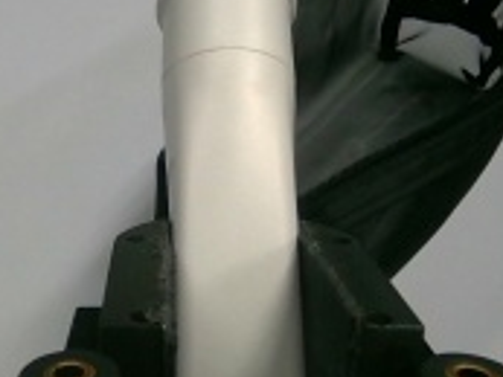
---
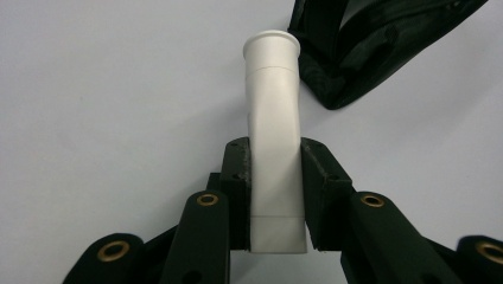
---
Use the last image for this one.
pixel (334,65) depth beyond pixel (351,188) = 7.6 cm
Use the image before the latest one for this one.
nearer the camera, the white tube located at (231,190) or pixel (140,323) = pixel (140,323)
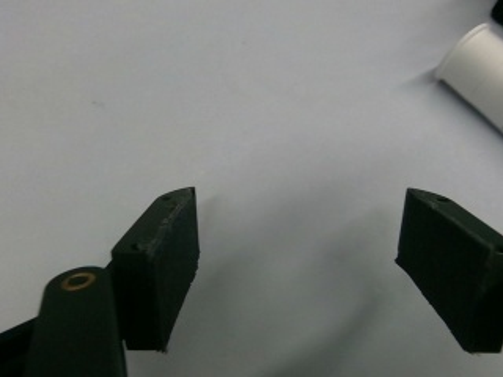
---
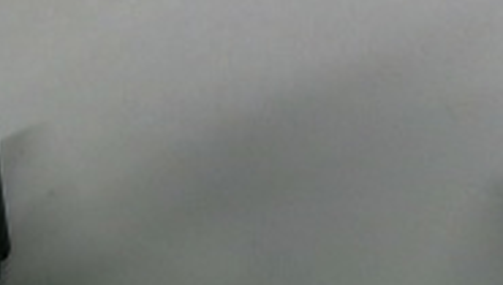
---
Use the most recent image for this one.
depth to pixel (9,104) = 10.9 cm
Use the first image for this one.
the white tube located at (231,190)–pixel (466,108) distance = 9.8 cm
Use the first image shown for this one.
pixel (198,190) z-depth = 10.6 cm
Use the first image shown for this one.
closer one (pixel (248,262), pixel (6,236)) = pixel (248,262)
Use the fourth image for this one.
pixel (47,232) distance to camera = 10.0 cm
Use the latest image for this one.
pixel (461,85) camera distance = 11.0 cm
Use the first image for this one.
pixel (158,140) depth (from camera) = 26.5 cm
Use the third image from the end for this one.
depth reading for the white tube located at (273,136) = 9.8 cm
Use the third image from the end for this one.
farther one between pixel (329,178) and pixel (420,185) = pixel (420,185)
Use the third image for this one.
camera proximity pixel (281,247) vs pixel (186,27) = pixel (281,247)
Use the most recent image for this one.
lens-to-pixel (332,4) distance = 11.7 cm
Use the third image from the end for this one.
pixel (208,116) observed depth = 15.8 cm
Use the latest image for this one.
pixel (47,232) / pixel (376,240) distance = 5.5 cm
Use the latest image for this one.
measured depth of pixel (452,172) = 10.4 cm
